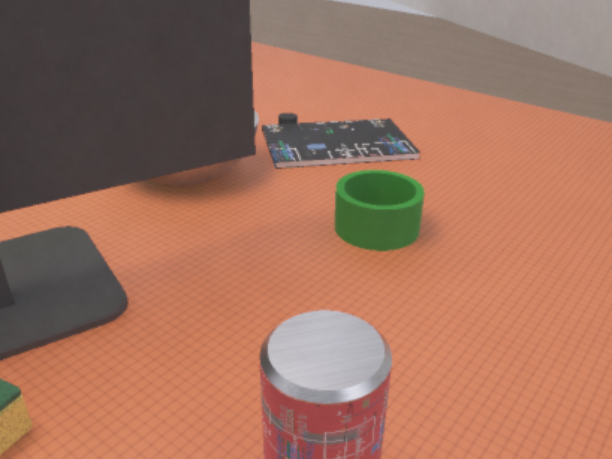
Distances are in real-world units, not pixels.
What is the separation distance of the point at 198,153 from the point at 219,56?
0.300 ft

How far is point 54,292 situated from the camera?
51.0 centimetres

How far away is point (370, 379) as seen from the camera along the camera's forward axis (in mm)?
268

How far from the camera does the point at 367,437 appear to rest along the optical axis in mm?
282

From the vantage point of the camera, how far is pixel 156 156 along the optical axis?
0.534 m

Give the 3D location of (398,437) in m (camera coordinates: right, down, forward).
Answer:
(0.063, 0.141, 0.388)

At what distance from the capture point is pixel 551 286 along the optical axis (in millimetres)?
538

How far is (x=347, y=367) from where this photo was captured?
0.901 feet

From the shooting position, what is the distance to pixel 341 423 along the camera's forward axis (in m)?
0.268

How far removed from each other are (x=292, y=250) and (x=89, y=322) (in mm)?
203

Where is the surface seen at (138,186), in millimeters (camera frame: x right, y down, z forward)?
(-200, -52, 709)

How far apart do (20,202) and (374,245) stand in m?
0.321

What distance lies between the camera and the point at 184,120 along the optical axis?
21.02 inches
